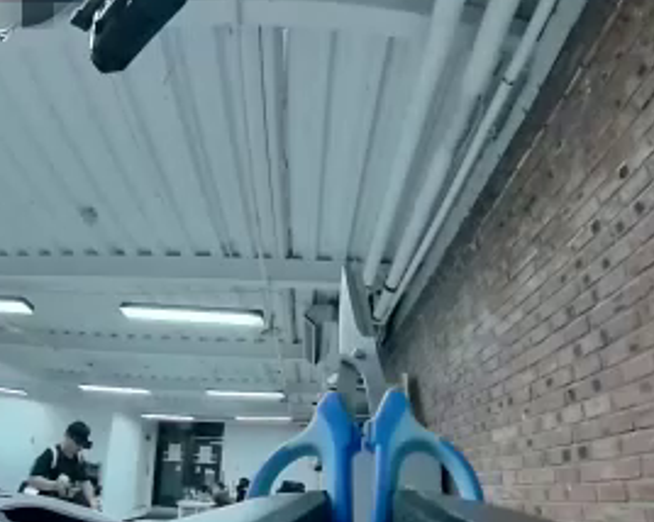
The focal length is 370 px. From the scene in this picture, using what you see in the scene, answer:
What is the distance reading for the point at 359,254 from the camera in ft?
9.336

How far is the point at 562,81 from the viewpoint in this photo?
42.35 inches

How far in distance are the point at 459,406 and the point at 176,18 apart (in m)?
2.120

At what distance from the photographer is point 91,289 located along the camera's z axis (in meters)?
3.112

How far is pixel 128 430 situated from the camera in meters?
4.124

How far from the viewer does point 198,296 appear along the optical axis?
3.341 meters

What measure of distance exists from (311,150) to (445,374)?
1482 millimetres

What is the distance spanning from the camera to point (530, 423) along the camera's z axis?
1.117 metres

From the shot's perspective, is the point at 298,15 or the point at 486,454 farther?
the point at 486,454

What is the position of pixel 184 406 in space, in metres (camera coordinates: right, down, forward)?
(-1.747, 1.704, 4.102)

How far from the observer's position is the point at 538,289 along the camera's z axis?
3.874 feet

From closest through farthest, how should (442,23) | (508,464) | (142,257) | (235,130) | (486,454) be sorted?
(442,23)
(508,464)
(486,454)
(235,130)
(142,257)

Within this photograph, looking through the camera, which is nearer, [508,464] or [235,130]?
[508,464]

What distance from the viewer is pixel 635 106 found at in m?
0.755

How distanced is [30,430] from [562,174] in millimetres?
6201

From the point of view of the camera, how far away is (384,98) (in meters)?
1.745

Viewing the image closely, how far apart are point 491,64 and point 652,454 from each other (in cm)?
127.0

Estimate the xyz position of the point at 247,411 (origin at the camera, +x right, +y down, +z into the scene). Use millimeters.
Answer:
(-937, 1706, 3991)

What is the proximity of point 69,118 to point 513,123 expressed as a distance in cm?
222.7

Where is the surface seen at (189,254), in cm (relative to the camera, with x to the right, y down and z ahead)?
(-109.8, -6.2, 288.9)

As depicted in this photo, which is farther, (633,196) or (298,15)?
(298,15)

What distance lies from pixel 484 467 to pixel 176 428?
3.998 meters

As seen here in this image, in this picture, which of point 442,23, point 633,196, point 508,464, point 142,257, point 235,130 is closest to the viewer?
point 633,196
